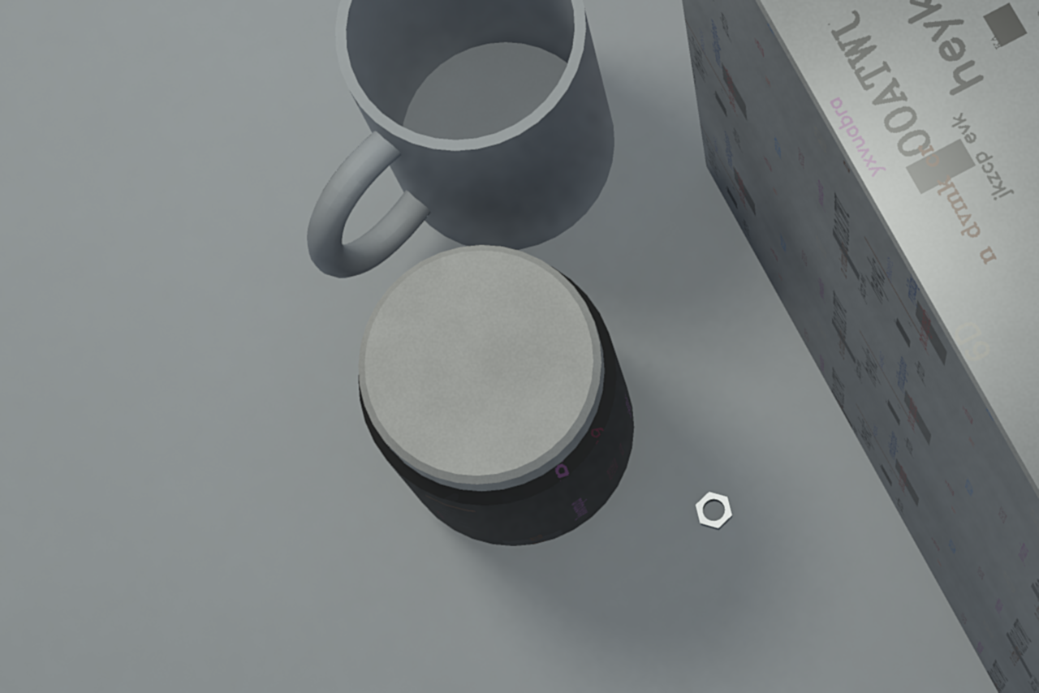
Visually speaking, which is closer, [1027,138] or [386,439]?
[1027,138]

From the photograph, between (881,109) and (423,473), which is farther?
(423,473)

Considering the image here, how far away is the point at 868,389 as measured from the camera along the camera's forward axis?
2.568 ft

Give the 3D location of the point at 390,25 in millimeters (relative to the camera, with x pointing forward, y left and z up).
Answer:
(847, 37, 93)

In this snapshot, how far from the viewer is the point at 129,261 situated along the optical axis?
0.908m

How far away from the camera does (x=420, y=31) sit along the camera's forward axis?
34.32 inches

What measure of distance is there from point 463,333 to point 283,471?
123mm

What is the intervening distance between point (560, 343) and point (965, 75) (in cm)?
19.8

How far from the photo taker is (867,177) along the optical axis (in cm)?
61.0

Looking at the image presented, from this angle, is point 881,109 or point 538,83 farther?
point 538,83

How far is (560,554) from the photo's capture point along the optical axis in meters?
0.875

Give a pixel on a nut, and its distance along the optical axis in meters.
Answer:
[708,500], 0.868 meters

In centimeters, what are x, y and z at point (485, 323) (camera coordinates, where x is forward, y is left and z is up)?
(78.7, 0.9, 0.6)

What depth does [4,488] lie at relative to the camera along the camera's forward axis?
35.29 inches

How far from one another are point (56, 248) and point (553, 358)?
0.203 meters

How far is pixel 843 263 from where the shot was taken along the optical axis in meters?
0.700

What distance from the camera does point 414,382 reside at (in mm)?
786

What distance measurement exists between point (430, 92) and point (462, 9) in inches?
1.62
